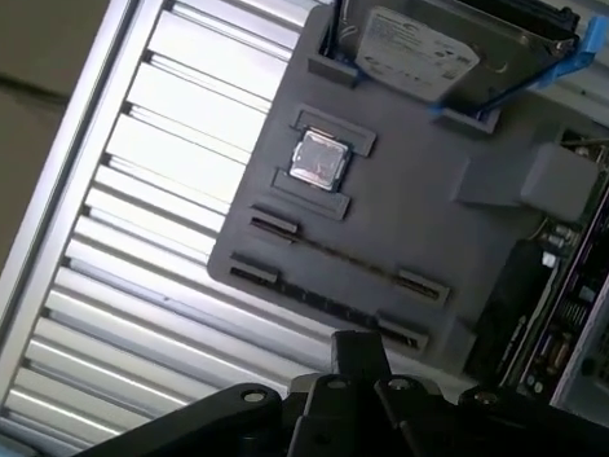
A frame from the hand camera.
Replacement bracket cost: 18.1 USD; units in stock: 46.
**Question:** Which is nearer to the camera, would you say: the point at <423, 218> or pixel <528, 60>?
**Answer:** pixel <528, 60>

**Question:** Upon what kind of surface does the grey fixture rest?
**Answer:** The grey fixture rests on a ribbed, silver-coloured metallic surface.

**Question:** Give me the range from the camera to pixel <440, 179>. Roughly is fine.
**Answer:** approx. 35cm

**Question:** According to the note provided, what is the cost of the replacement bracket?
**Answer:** The replacement bracket costs 18.1 USD.

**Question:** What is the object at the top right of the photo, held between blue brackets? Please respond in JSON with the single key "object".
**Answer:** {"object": "hard drive"}

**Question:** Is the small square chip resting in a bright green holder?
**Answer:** No, the holder around the small square chip is grey rather than green.

